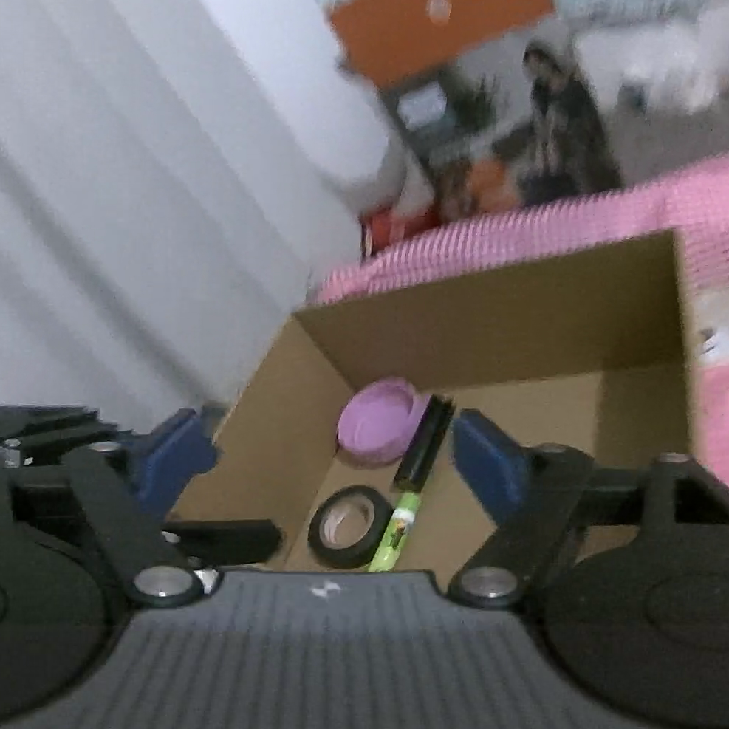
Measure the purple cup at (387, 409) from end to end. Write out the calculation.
Actual size ≈ 7.9 cm
Endpoints: (355, 458), (406, 381)
Apparent size = sqrt((406 - 355)^2 + (458 - 381)^2) = 92 px
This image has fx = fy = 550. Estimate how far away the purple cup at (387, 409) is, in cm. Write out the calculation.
Depth = focal length * actual size / apparent size = 550 * 7.9 / 92 = 47.2 cm
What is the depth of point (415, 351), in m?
0.452
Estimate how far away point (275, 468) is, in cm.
42.3
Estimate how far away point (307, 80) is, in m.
1.591
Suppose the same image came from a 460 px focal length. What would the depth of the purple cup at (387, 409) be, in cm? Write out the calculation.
Depth = focal length * actual size / apparent size = 460 * 7.9 / 92 = 39.5 cm
